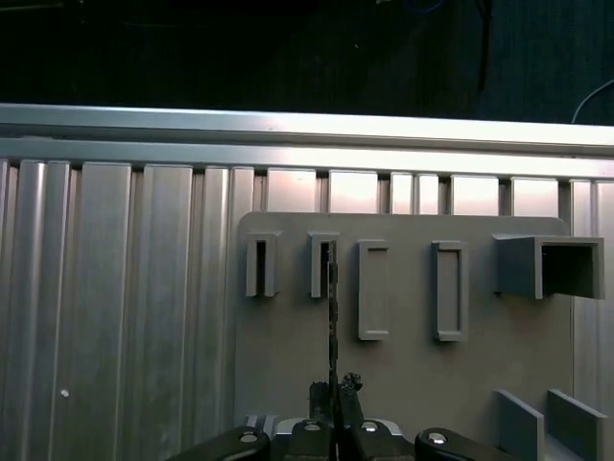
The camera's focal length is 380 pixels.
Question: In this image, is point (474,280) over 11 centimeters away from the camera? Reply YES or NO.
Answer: YES.

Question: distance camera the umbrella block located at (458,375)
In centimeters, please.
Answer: Not found.

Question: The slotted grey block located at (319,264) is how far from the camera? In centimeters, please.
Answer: About 21 centimeters.

